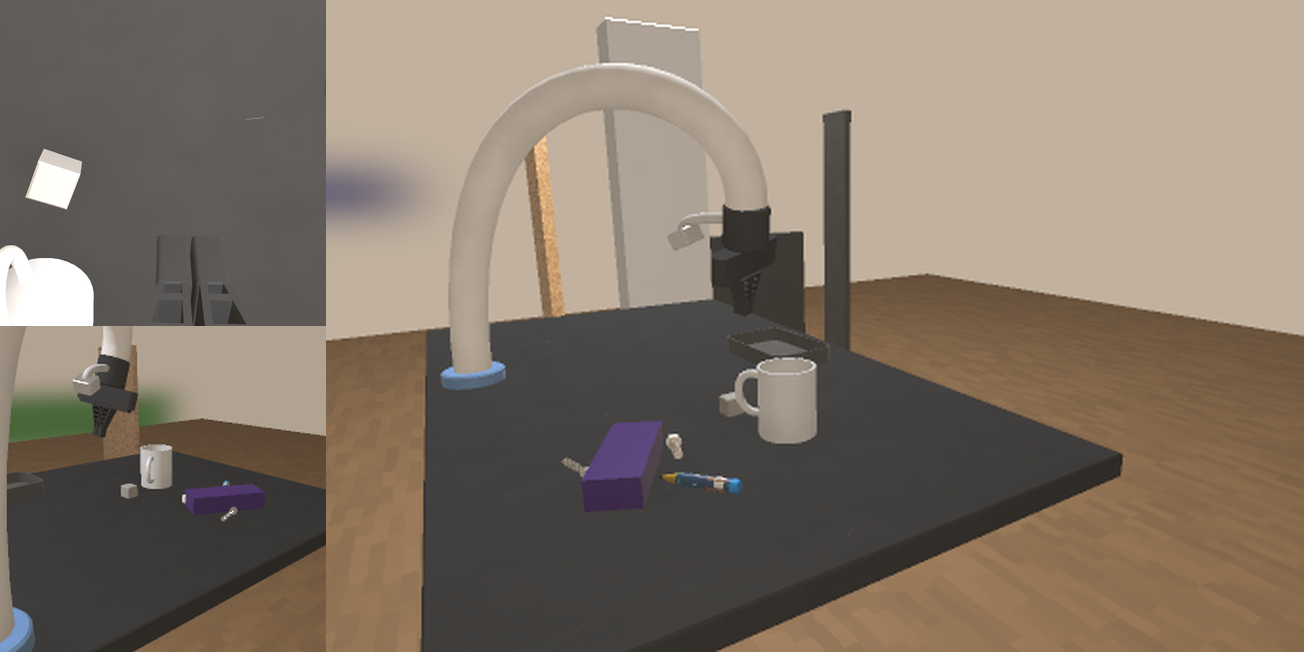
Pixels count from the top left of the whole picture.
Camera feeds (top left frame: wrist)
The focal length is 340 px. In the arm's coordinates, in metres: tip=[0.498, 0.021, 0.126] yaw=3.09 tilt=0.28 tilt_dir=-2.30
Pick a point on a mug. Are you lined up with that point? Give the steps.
Mug: pixel (35, 292)
Spot straight below the gripper: (141, 143)
Error right in the image ≈ -0.071 m
Error up in the image ≈ -0.084 m
Image right, in the arm's axes = (cos(yaw), sin(yaw)) = (cos(3.09), sin(3.09)) = (-0.999, 0.052)
Image up, in the arm's axes = (-sin(yaw), cos(yaw)) = (-0.052, -0.999)
Move = error right × image right + error up × image up = -0.071 × (-0.999, 0.052) + (-0.084) × (-0.052, -0.999) = (0.075, 0.080) m
New position = tip + move = (0.498, 0.021) + (0.075, 0.080) = (0.573, 0.101) m
Length of the move = √(0.075² + 0.080²) = 0.110 m
Lined up (within 0.02 m)? 0.110 ≥ 0.02, so no
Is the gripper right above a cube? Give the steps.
Cube: pixel (54, 179)
Spot straight below the gripper: (141, 143)
Error right in the image ≈ -0.054 m
Error up in the image ≈ -0.013 m
Image right, in the arm's axes = (cos(yaw), sin(yaw)) = (cos(3.09), sin(3.09)) = (-0.999, 0.052)
Image up, in the arm's axes = (-sin(yaw), cos(yaw)) = (-0.052, -0.999)
Move = error right × image right + error up × image up = -0.054 × (-0.999, 0.052) + (-0.013) × (-0.052, -0.999) = (0.055, 0.010) m
New position = tip + move = (0.498, 0.021) + (0.055, 0.010) = (0.553, 0.031) m
Length of the move = √(0.055² + 0.010²) = 0.056 m
Lined up (within 0.02 m)? 0.056 ≥ 0.02, so no
